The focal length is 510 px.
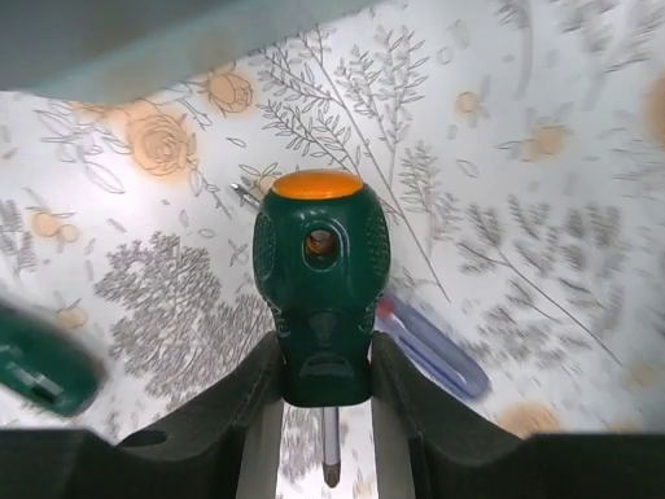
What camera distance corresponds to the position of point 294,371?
12.6 centimetres

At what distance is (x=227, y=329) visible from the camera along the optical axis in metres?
0.253

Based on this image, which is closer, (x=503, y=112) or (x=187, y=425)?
(x=187, y=425)

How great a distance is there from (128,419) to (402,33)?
232 mm

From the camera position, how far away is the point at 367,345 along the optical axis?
129mm

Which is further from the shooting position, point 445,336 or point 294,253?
point 445,336

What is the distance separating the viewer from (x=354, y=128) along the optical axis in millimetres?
233

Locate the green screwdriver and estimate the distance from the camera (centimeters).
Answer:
[320,267], 11.6 centimeters

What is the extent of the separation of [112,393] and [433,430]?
0.230 m

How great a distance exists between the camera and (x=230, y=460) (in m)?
0.062

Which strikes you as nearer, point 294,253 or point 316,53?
point 294,253

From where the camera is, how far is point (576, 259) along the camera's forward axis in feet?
0.825

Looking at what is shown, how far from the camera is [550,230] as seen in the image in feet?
0.812

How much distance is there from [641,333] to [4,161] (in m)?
0.322

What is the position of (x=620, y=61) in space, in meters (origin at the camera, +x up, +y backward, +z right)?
(0.084, -0.230, 0.129)

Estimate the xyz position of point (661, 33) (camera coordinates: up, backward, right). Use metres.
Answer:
(0.096, -0.228, 0.146)

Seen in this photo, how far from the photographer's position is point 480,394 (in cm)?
25.8

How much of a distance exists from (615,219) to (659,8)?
9.4 centimetres
